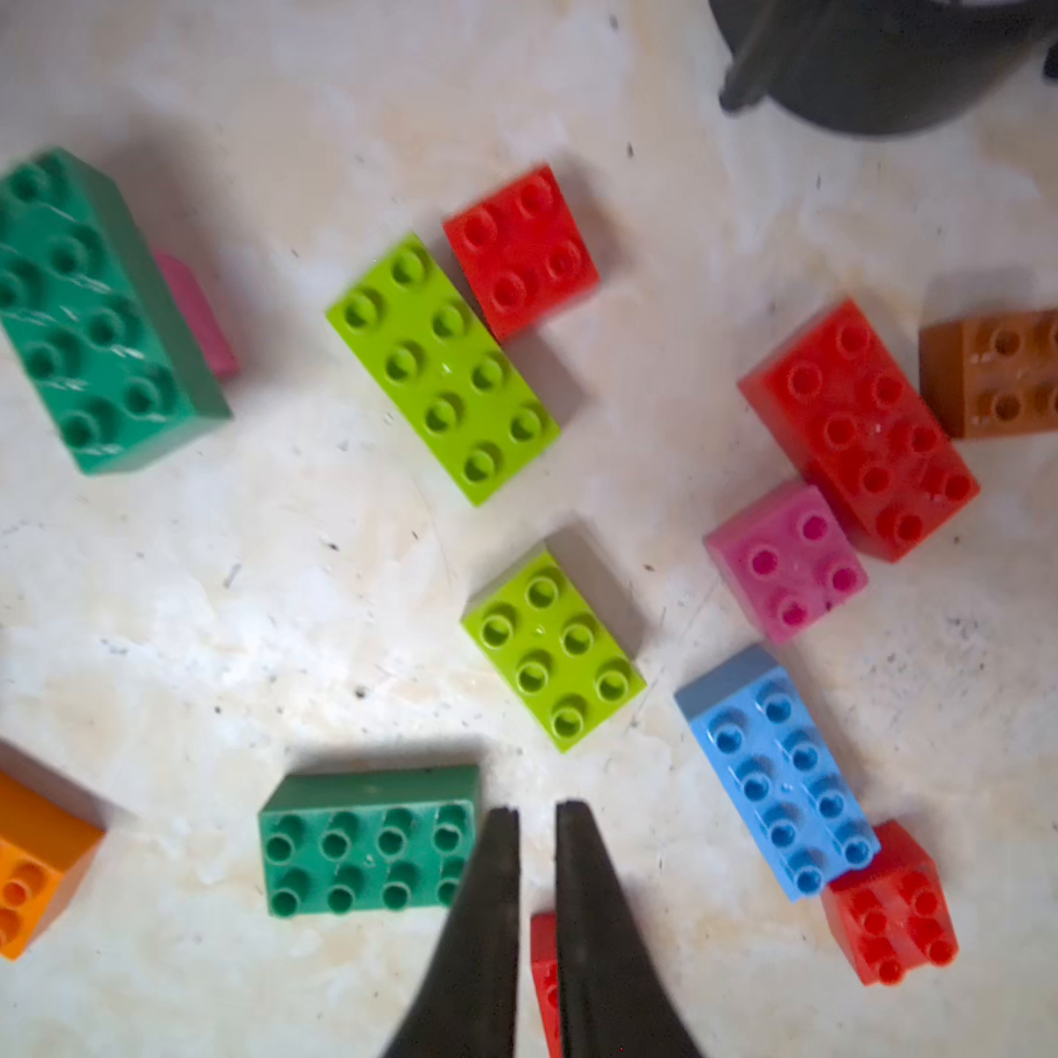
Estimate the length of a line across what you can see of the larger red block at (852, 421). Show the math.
Actual size ~ 6.4 cm
Edges: (793, 341), (933, 531)
Apparent size = sqrt((933 - 793)**2 + (531 - 341)**2) = 236 px
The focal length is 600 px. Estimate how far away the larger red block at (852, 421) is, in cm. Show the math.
Distance from the camera = focal length * actual size / apparent size = 600 * 6.4 / 236 = 16.3 cm
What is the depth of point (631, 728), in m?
0.194
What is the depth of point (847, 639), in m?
0.192
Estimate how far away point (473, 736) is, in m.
0.193
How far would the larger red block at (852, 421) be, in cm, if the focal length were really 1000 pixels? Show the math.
Distance from the camera = focal length * actual size / apparent size = 1000 * 6.4 / 236 = 27.1 cm
